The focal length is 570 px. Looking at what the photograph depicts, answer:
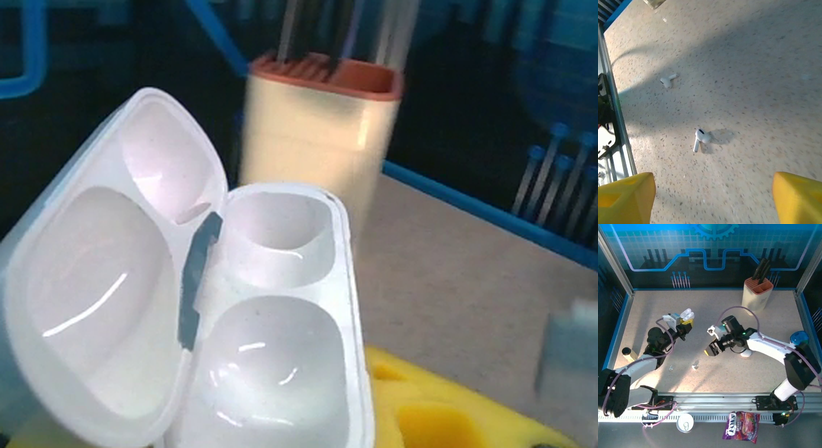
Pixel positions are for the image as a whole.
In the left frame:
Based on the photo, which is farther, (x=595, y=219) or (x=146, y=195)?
(x=595, y=219)

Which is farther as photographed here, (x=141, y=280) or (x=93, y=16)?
(x=93, y=16)

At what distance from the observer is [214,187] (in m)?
0.088

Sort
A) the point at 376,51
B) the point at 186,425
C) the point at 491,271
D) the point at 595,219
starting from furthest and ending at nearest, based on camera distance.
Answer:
1. the point at 376,51
2. the point at 595,219
3. the point at 491,271
4. the point at 186,425

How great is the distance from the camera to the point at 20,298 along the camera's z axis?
4.8cm

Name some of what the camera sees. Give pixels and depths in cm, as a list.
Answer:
- charging case (264,399): 6.3 cm

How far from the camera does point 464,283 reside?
61.6 cm

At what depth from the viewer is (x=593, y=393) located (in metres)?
0.144

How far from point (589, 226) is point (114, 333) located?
31.70 inches

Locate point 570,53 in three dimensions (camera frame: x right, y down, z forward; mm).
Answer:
(341, -216, 715)

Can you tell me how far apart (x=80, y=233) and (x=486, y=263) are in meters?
0.654

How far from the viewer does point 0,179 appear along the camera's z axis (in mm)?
516

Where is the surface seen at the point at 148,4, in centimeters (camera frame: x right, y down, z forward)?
(-15.5, -22.4, 55.2)

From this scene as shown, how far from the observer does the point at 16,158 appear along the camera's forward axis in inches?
20.44

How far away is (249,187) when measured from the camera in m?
0.093

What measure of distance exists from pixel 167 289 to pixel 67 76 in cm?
52.2

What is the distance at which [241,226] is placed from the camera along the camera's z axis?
8.8 cm
